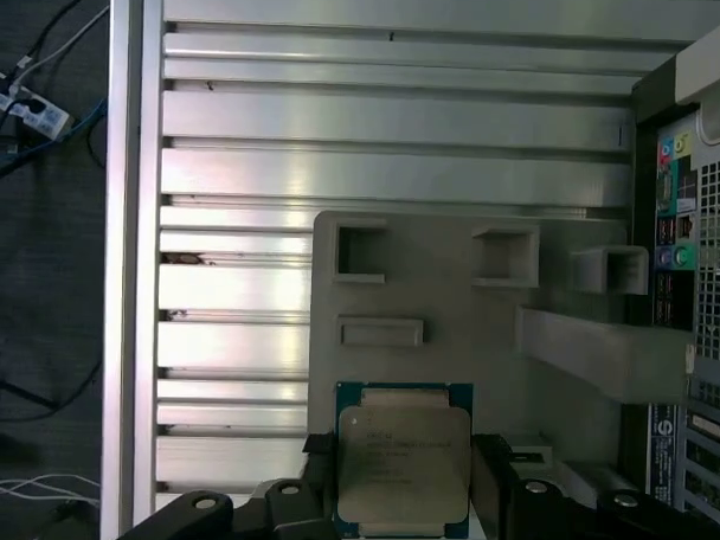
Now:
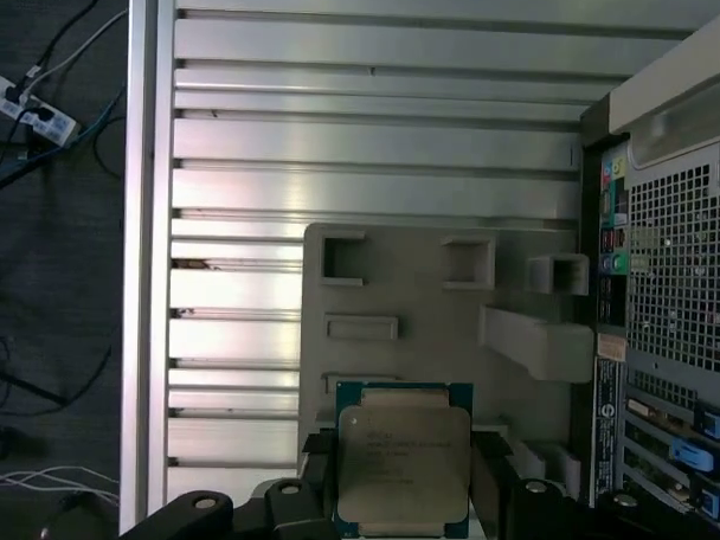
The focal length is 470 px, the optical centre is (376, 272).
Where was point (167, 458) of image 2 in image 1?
[155, 483]
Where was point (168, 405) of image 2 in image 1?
[157, 421]
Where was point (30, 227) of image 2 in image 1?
[20, 225]
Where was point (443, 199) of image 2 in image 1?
[473, 184]
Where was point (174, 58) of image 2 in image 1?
[164, 21]
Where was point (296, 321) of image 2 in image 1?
[304, 324]
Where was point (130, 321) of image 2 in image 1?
[112, 324]
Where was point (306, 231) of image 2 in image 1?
[316, 220]
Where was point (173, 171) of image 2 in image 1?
[162, 151]
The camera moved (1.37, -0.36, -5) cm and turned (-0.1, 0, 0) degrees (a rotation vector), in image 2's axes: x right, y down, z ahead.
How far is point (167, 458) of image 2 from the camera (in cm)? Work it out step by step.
Same point in image 1: (155, 483)
Lens distortion: small
Without the rotation = (155, 483) rotated by (0.1, 0, 0) degrees = (155, 482)
Parallax in y = 482 - 458 = 24 px
Pixels from centre = 482 - 272 = 210 px
Depth = (focal length * move down - pixels from centre * move ahead) / parallax = (470 * (-0.36) - 210 * (-5)) / 24 = (-169.2 - (-1050)) / 24 = 880.8 / 24 = 36.7 cm
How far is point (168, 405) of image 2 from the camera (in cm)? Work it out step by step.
Same point in image 1: (157, 421)
Lens distortion: small
Without the rotation = (157, 421) rotated by (0.1, 0, 0) degrees = (157, 420)
Parallax in y = 420 - 405 = 15 px
Pixels from centre = 420 - 272 = 148 px
Depth = (focal length * move down - pixels from centre * move ahead) / parallax = (470 * (-0.36) - 148 * (-5)) / 15 = (-169.2 - (-740)) / 15 = 570.8 / 15 = 38.1 cm
